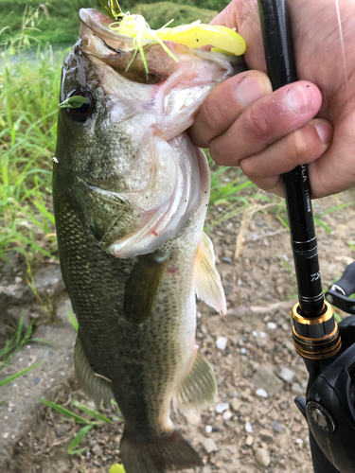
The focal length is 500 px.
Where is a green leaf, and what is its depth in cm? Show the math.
Position in the image: (65, 411)
Edge pixels: (39, 398), (92, 423)
Apparent size = sqrt((92 - 39)**2 + (423 - 398)**2) = 59 px
Actual size ~ 6.4 cm
Depth = focal length * actual size / apparent size = 500 * 6.4 / 59 = 54.2 cm
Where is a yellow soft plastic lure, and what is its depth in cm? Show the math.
Position in the image: (178, 36)
Edge pixels: (110, 28), (244, 43)
Apparent size = sqrt((244 - 110)**2 + (43 - 28)**2) = 135 px
Actual size ~ 8.7 cm
Depth = focal length * actual size / apparent size = 500 * 8.7 / 135 = 32.2 cm
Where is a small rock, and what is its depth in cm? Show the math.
Position in the image: (266, 380)
Edge pixels: (257, 370), (278, 390)
Apparent size = sqrt((278 - 257)**2 + (390 - 370)**2) = 29 px
Actual size ~ 3.5 cm
Depth = focal length * actual size / apparent size = 500 * 3.5 / 29 = 60.3 cm
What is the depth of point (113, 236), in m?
0.386
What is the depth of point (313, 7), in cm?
33.8
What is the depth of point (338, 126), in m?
0.350
